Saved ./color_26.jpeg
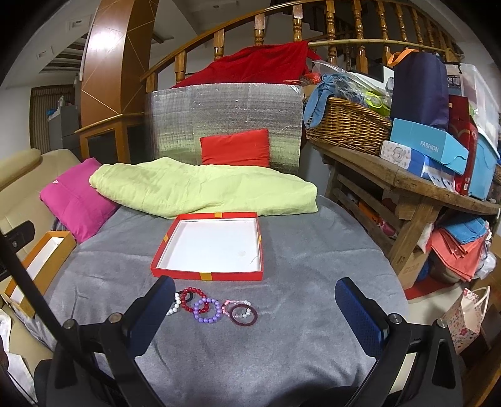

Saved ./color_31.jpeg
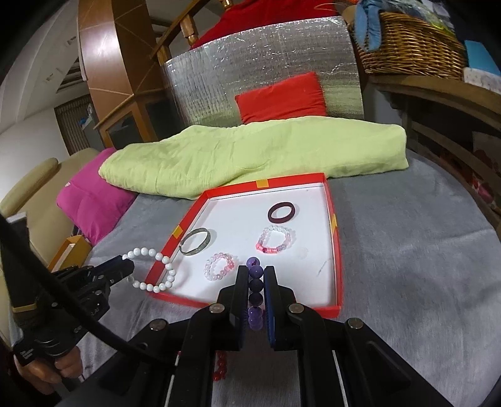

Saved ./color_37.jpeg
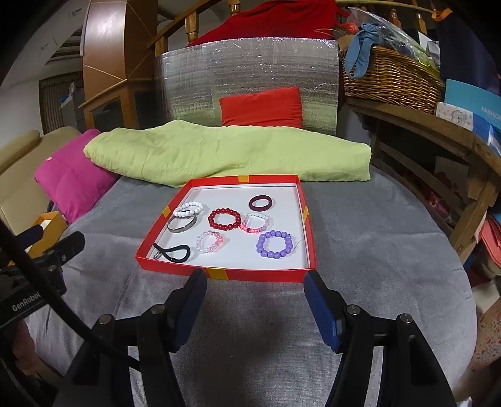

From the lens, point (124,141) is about 47 centimeters away.
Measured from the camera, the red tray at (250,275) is 24 centimeters away.
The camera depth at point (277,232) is 31 centimeters.
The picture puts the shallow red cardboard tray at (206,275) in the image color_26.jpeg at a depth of 41 centimeters.
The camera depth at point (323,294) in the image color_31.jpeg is 20 centimeters.
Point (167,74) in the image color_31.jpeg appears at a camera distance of 77 centimeters.
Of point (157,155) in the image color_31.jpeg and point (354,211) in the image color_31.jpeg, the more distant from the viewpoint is point (157,155) in the image color_31.jpeg.
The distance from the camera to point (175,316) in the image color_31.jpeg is 22 centimeters.
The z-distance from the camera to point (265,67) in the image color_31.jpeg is 71 centimeters.
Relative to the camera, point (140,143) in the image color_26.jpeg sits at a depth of 106 centimeters.
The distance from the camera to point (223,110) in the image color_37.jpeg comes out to 89 centimeters.
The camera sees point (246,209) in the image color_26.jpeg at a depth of 66 centimeters.
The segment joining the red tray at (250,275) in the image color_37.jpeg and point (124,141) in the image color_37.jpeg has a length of 57 centimeters.
